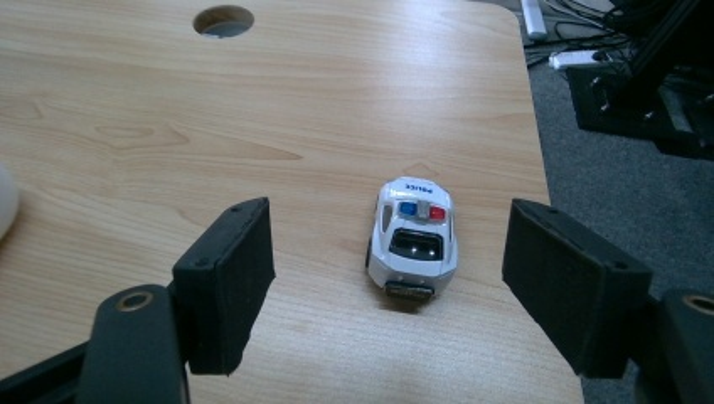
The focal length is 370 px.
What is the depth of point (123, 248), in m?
0.187
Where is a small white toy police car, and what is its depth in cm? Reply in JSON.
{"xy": [413, 238], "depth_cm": 16.5}
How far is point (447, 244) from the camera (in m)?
0.162
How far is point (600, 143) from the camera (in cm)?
112.9
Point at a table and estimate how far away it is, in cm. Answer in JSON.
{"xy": [209, 127], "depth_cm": 23.7}
